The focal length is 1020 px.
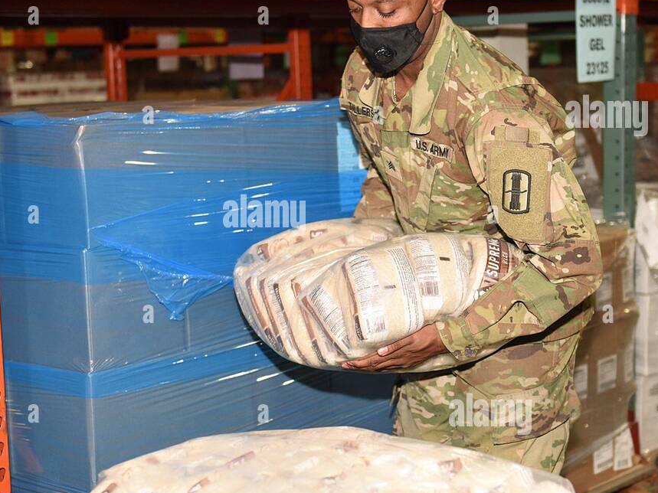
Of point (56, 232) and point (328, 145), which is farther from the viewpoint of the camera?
point (328, 145)

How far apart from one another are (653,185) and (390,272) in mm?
3116

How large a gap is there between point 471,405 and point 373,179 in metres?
0.73

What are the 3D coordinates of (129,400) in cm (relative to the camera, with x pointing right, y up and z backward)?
(-49, -38, -251)

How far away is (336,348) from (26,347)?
2.70 feet

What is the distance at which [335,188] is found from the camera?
10.1ft

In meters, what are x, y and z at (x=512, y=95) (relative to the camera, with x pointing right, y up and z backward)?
(0.44, 0.36, -2.49)

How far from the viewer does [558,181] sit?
2.36 metres

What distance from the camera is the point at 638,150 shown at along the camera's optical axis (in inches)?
219

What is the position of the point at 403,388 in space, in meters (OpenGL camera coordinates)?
(0.21, -0.41, -2.96)

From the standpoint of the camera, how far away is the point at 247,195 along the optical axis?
9.16 ft

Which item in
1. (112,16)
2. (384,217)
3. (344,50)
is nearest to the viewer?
(384,217)

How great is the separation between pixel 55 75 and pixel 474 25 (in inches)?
233

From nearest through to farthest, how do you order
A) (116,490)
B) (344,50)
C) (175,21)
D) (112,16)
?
(116,490), (112,16), (175,21), (344,50)

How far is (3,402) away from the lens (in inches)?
94.1

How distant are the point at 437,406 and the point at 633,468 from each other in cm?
210

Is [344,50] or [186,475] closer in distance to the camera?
[186,475]

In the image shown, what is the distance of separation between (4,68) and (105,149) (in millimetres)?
7447

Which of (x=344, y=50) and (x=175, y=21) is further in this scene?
(x=344, y=50)

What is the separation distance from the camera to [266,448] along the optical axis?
1.95 m

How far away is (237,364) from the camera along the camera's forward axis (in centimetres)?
279

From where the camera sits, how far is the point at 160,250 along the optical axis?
101 inches

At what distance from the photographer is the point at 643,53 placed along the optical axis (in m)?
7.78
